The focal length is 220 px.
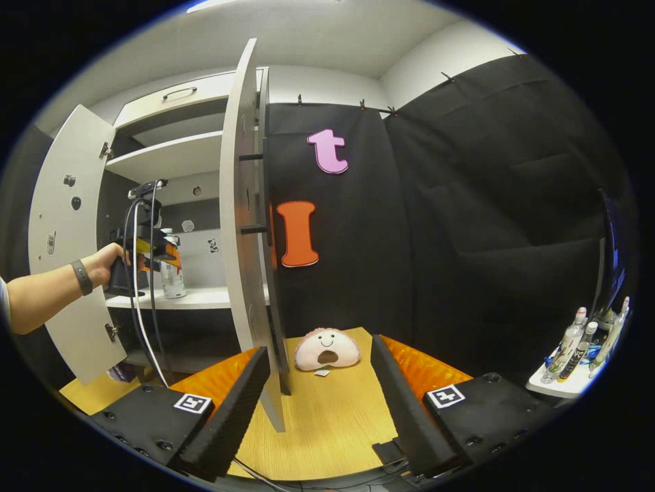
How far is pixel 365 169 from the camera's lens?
0.883m

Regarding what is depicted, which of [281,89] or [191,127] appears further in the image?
[281,89]

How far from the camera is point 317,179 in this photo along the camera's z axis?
0.840 meters

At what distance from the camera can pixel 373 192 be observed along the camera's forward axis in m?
0.891

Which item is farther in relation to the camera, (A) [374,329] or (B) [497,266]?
(A) [374,329]

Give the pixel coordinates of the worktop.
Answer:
(326,424)

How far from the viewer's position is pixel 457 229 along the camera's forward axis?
2.413ft

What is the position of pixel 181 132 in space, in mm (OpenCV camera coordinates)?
(-456, -421, 490)

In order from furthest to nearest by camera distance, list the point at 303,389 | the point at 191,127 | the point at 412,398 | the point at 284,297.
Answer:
1. the point at 284,297
2. the point at 303,389
3. the point at 191,127
4. the point at 412,398

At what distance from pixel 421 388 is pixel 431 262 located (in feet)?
2.802

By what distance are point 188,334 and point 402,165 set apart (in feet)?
4.028

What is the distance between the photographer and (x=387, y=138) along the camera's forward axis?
35.87 inches

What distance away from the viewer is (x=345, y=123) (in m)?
0.873

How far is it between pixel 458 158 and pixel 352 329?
958 millimetres

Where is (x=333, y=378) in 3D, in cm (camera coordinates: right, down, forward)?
(3.2, 54.3, 65.8)

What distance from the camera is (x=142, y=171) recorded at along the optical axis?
441 millimetres

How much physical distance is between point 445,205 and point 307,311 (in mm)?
752

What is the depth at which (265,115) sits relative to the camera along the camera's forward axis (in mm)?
406
